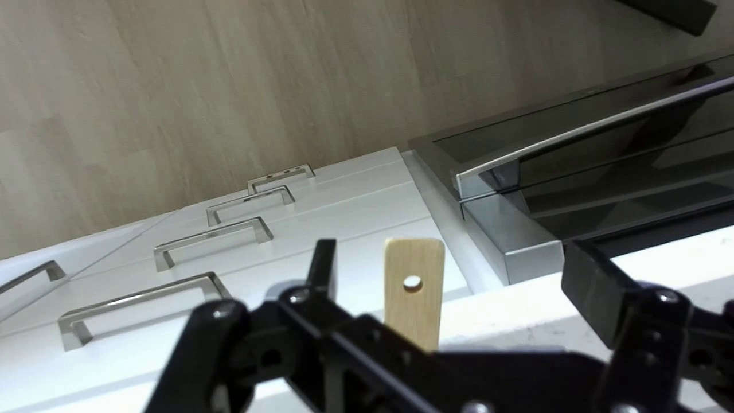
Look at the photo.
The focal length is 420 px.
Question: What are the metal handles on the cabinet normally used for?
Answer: Pulling the drawers open

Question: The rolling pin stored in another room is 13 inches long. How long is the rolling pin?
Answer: The rolling pin is 13 inches long.

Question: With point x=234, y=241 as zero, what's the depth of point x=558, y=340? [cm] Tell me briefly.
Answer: Estimated -34.8 centimetres.

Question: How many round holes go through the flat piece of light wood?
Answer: There is one round hole through it.

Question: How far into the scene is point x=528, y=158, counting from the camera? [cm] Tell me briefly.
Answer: Roughly 40.2 centimetres.

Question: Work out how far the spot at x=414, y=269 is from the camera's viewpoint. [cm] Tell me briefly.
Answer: Maybe 17.4 centimetres.

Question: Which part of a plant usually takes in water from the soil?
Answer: The roots

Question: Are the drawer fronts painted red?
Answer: No, the drawer fronts are white.

